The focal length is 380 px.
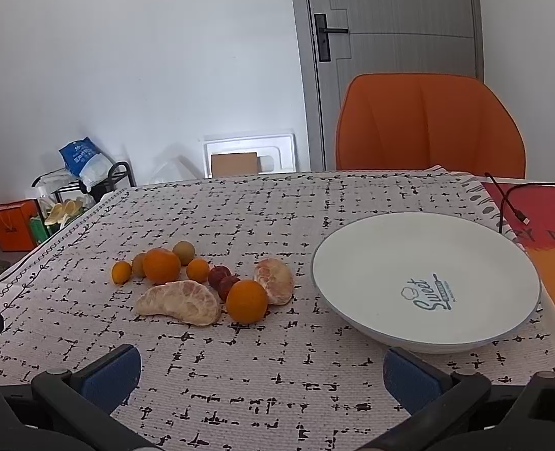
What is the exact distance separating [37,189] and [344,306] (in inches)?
87.59

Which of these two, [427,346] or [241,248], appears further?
[241,248]

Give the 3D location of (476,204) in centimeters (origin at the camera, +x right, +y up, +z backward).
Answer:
(27.9, 3.3, -48.2)

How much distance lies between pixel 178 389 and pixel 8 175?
2694 millimetres

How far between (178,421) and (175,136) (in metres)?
1.89

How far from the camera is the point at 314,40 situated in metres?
1.63

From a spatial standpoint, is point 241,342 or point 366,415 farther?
point 241,342

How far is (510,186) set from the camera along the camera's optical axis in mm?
558

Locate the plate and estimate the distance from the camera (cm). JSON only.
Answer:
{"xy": [356, 272], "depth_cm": 35.5}

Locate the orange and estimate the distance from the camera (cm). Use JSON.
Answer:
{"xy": [247, 301], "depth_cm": 31.3}

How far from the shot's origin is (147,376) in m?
0.27

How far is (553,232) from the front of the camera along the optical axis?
16.37 inches

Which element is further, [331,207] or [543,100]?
[543,100]

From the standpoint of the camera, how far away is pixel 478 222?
443mm

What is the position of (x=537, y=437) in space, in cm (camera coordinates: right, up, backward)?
(5.0, -3.8, -5.1)

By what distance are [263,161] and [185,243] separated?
1.52 m

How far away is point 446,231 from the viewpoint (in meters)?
0.38

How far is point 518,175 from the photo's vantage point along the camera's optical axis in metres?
0.77

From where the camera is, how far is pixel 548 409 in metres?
0.06
